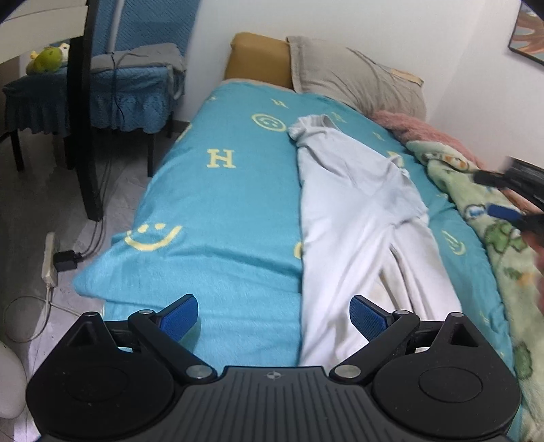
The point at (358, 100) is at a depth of 33 inches.
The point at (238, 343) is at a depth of 7 inches.
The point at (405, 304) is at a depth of 9 inches.
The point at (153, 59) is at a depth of 25 inches.
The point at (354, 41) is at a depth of 33 inches.
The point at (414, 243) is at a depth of 13 inches.
